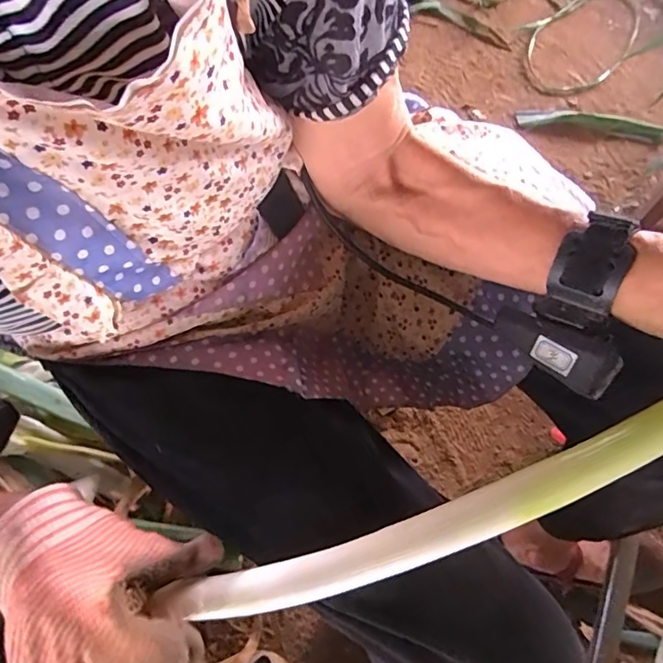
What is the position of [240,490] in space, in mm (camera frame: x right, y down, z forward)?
(-55, 97, 305)

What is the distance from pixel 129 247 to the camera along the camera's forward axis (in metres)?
0.251

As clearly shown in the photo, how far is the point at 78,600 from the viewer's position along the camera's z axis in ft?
0.750

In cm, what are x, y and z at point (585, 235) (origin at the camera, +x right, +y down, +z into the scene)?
(13.6, -5.2, 26.9)

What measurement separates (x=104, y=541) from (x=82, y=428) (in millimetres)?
409

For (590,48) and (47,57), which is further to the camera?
(590,48)

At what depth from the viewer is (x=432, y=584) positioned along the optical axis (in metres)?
0.268

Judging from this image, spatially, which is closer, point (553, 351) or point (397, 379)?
point (553, 351)

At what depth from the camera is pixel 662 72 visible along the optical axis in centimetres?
93.0

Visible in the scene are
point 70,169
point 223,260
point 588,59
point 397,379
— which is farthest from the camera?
point 588,59

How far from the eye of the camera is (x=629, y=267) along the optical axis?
0.260m

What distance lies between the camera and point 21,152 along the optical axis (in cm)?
18.3

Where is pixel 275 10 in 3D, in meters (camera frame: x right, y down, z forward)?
(-0.025, -0.143, 0.223)

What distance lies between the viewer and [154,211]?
0.767ft

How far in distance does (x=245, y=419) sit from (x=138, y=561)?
0.097 m

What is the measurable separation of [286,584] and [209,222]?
19.8 centimetres

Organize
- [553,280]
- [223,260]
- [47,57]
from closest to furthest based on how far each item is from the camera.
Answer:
[47,57]
[553,280]
[223,260]

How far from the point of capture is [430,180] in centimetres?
31.8

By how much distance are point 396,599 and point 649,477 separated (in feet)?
0.756

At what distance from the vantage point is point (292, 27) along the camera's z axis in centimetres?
22.5

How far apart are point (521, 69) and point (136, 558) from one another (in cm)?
105.6

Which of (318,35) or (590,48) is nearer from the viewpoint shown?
(318,35)

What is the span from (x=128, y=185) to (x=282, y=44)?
0.320ft
